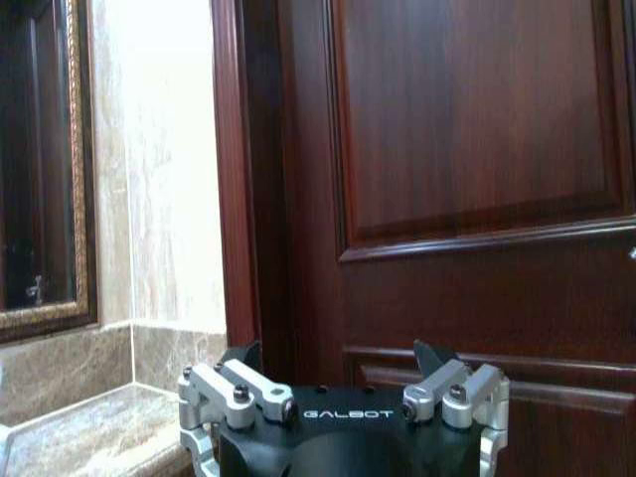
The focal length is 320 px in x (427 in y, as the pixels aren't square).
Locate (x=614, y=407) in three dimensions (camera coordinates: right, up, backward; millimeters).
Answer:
(353, -153, -398)

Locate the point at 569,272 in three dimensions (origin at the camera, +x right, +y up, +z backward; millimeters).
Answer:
(319, -31, -422)

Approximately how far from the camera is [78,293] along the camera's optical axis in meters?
0.74

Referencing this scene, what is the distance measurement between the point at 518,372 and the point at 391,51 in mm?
425

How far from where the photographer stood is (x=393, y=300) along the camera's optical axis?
55.0cm

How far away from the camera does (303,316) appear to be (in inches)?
25.65

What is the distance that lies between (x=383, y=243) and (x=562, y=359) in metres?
0.28

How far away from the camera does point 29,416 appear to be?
634 mm

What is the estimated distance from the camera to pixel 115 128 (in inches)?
32.68

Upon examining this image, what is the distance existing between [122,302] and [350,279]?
0.58 metres

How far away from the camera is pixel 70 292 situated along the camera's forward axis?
733mm

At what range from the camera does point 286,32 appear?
686mm

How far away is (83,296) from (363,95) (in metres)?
0.72

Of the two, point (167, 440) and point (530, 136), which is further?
point (167, 440)

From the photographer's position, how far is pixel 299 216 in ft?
2.17

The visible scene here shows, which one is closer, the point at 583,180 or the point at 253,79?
the point at 583,180

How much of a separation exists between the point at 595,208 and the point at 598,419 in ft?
0.65

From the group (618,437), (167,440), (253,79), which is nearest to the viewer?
(618,437)

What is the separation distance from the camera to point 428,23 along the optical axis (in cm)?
52.2

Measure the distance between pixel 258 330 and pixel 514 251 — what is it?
428 mm

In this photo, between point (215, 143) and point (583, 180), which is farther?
point (215, 143)

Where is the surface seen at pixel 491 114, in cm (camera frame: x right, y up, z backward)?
(24.2, 13.8, -47.3)

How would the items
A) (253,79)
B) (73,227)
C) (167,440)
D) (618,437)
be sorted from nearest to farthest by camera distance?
(618,437), (167,440), (253,79), (73,227)
